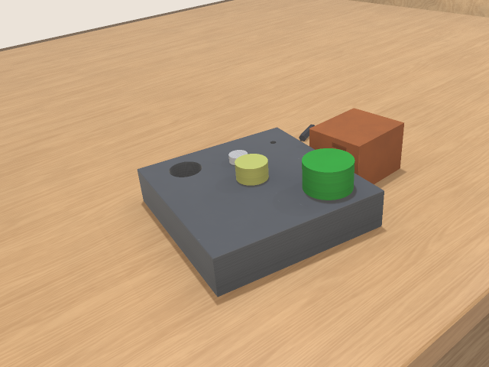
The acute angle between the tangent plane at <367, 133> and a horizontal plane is 0°.
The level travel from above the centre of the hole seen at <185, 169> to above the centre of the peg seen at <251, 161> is 3 in.
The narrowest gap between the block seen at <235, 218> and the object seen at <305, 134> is 2 in.
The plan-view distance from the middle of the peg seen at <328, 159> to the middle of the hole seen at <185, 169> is 6 in.
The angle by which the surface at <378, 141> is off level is 89°.
